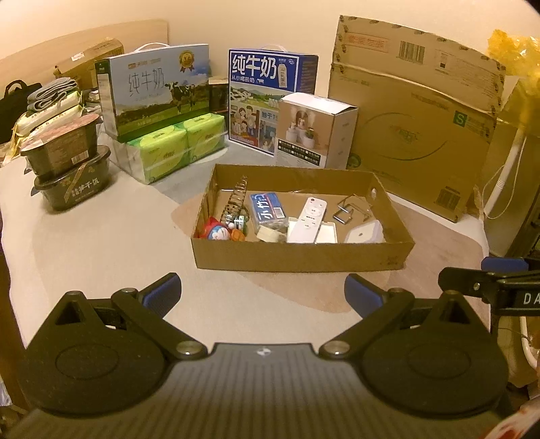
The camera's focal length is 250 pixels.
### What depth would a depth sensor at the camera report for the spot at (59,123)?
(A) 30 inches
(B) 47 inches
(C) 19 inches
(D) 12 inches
A

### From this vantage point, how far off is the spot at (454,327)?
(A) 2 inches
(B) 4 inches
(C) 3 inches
A

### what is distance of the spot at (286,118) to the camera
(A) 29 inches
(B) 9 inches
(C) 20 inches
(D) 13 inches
C

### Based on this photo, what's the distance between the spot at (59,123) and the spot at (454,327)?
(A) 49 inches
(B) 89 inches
A

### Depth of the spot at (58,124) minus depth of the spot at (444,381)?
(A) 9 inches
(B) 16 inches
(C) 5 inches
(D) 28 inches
D

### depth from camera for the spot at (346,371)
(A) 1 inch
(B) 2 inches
B

